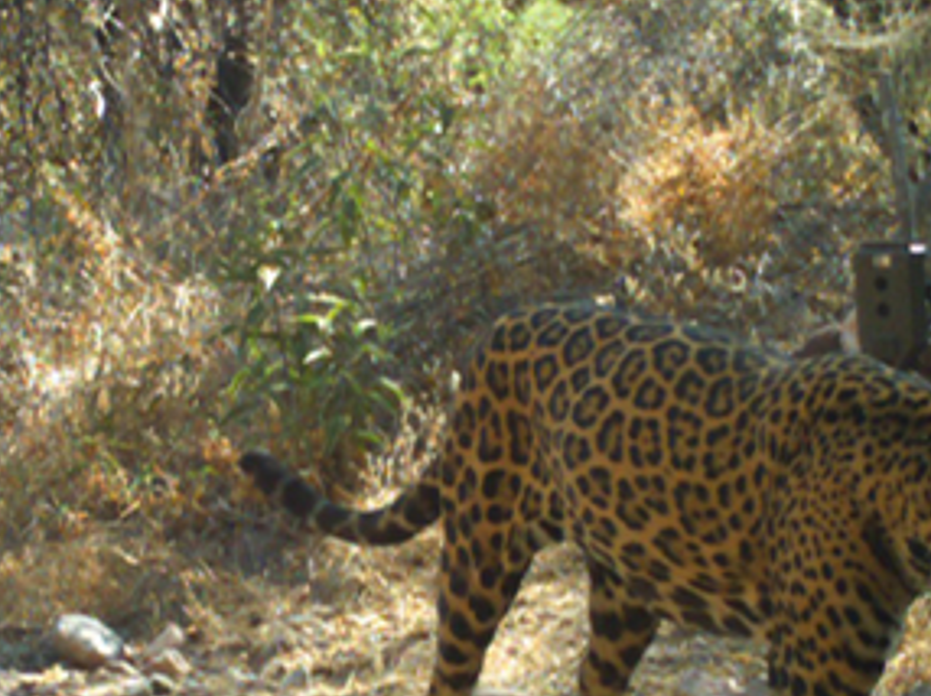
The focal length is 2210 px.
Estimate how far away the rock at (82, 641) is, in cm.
973.4
